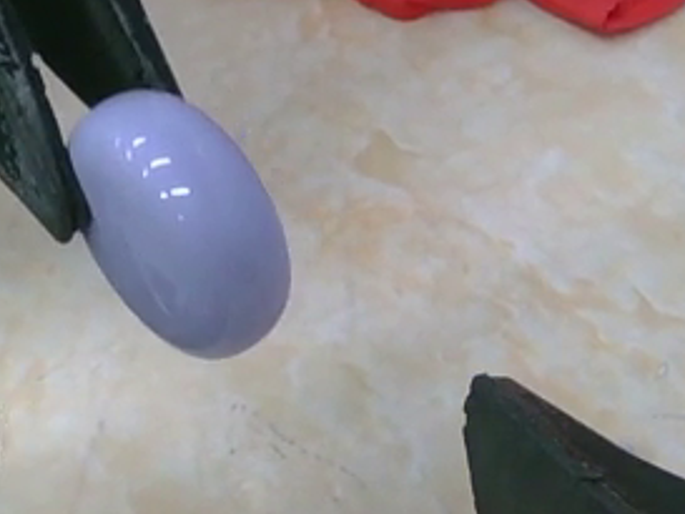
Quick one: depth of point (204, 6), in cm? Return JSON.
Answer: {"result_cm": 58.2}
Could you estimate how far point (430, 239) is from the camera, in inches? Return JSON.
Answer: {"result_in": 18.2}
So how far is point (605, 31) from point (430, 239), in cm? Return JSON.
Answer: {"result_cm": 15.7}
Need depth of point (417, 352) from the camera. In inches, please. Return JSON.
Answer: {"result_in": 16.8}
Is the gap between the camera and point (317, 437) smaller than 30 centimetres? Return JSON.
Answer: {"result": false}
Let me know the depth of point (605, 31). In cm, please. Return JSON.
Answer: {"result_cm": 52.2}
